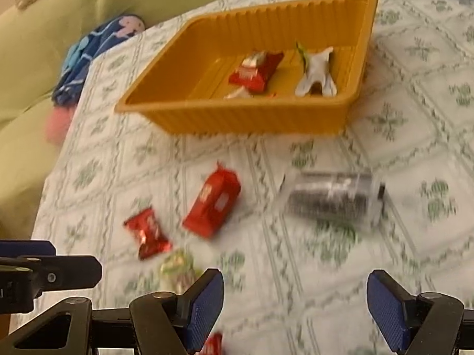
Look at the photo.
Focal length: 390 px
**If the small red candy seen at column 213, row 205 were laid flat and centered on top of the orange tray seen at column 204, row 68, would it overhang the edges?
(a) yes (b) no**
b

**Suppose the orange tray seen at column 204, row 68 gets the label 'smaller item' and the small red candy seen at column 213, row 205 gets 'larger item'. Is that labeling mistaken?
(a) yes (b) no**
a

